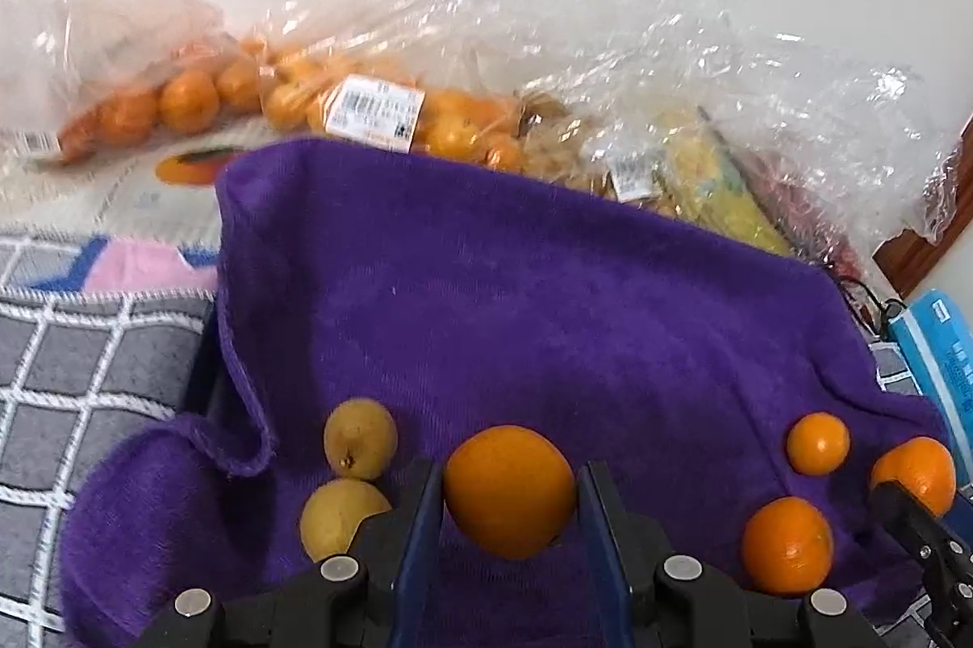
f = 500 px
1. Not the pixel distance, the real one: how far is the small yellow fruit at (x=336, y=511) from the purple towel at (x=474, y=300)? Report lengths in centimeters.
~11.8 cm
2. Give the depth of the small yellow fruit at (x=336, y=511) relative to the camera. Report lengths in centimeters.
~12.1 cm
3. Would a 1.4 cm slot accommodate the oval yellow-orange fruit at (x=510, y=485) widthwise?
no
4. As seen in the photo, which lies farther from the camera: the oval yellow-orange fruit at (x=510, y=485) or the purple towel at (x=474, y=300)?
the purple towel
